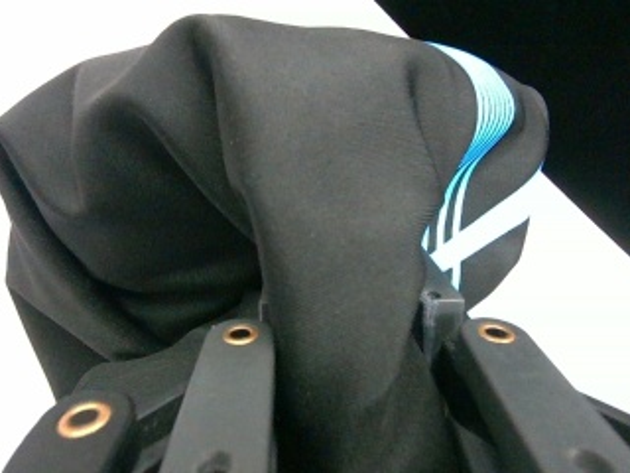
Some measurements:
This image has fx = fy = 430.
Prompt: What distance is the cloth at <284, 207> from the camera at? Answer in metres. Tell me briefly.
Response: The z-distance from the camera to the cloth at <284, 207> is 0.069 m.

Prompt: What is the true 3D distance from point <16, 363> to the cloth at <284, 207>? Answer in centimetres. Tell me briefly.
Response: Measured in 3D, the distance from point <16, 363> to the cloth at <284, 207> is 13.5 cm.

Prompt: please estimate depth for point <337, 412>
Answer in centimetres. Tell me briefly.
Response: The z-distance from the camera to point <337, 412> is 6.8 cm.

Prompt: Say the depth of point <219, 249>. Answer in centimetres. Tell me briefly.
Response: The camera sees point <219, 249> at a depth of 10.1 cm.

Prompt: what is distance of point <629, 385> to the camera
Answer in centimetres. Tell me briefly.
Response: The distance between the lens and point <629, 385> is 29.7 cm.

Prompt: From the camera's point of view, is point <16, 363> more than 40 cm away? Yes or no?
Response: no

